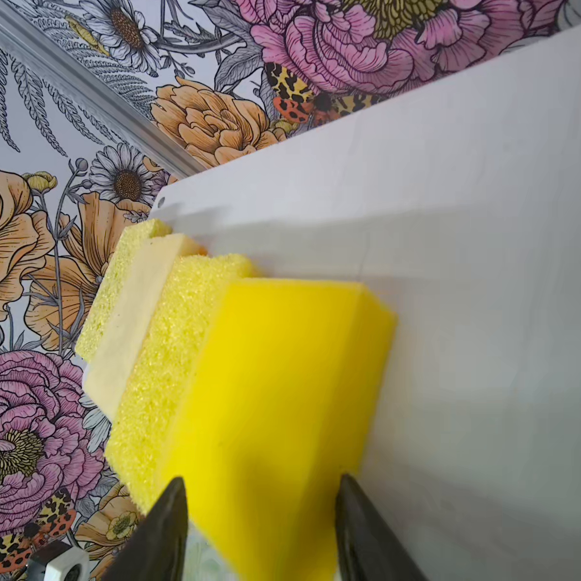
Considering only the golden yellow sponge at (200, 279) and the pale yellow sponge at (93, 328), is the golden yellow sponge at (200, 279) in the background or the foreground?
The foreground.

Would moving the golden yellow sponge at (200, 279) rightward in the camera view bring it horizontally closer to the pale yellow sponge at (93, 328)?
No.

Which direction, left or right as seen by the camera, moves the pale yellow sponge at (93, 328) horizontally farther from the golden yellow sponge at (200, 279)?
Left.

